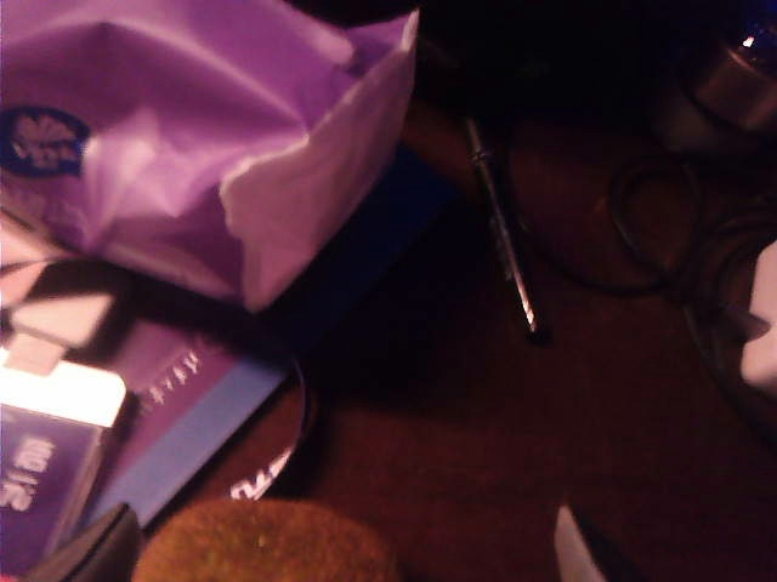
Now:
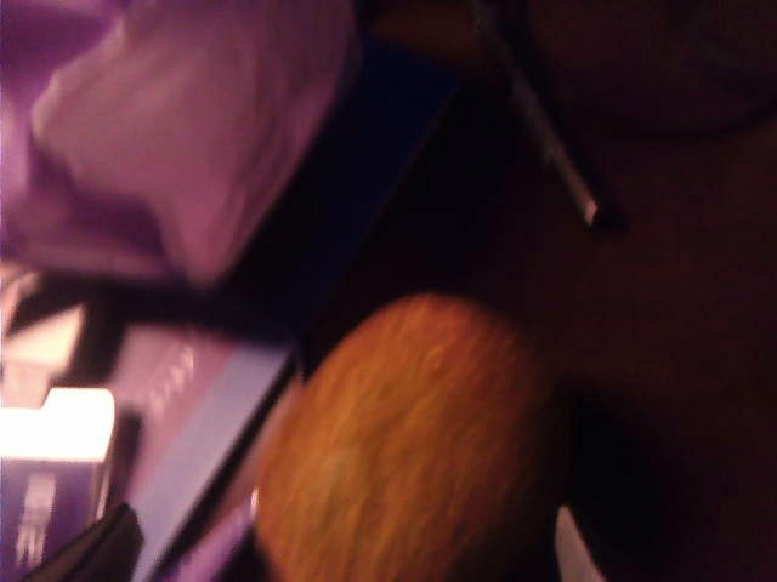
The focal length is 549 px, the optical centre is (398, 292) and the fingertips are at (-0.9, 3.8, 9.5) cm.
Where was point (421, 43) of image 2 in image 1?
[429, 157]
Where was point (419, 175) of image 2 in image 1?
[410, 258]
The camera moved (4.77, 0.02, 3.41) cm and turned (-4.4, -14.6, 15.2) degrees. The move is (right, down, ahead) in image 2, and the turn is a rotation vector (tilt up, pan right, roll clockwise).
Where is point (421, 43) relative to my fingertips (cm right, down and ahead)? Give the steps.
Match in image 1: (429, 157)
Lens distortion: small
Without the rotation = (429, 157) rotated by (4.4, 14.6, -15.2) degrees = (530, 82)
Disparity in x = 530 - 421 = 109 px
Pixels from centre = 530 - 398 = 132 px
Depth = (focal length × move right - pixels from centre × move ahead) / disparity = (549 × 4.77 - 132 × 3.41) / 109 = (2618.73 - 450.12) / 109 = 2168.61 / 109 = 19.9 cm
Right of the camera = (x - centre x) × depth / focal length = (421 - 398) × 19.9 / 549 = 0.8 cm
Down from the camera = (y - centre y) × depth / focal length = (43 - 292) × 19.9 / 549 = -9.0 cm
Offset = (right, down, depth) - fingertips = (0.8, -9.0, 19.9) - (-0.9, 3.8, 9.5) = (1.7, -12.8, 10.4) cm
Between the fingers? no
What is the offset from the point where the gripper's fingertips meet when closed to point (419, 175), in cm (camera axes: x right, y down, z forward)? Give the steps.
Match in image 1: (410, 258)
Lens distortion: small
Without the rotation = (410, 258) rotated by (4.4, 14.6, -15.2) degrees = (537, 192)
Disparity in x = 537 - 419 = 118 px
Pixels from centre = 537 - 398 = 139 px
Depth = (focal length × move right - pixels from centre × move ahead) / disparity = (549 × 4.77 - 139 × 3.41) / 118 = (2618.73 - 473.99) / 118 = 2144.74 / 118 = 18.2 cm
Right of the camera = (x - centre x) × depth / focal length = (419 - 398) × 18.2 / 549 = 0.7 cm
Down from the camera = (y - centre y) × depth / focal length = (175 - 292) × 18.2 / 549 = -3.9 cm
Offset = (right, down, depth) - fingertips = (0.7, -3.9, 18.2) - (-0.9, 3.8, 9.5) = (1.6, -7.7, 8.7) cm
Between the fingers? no
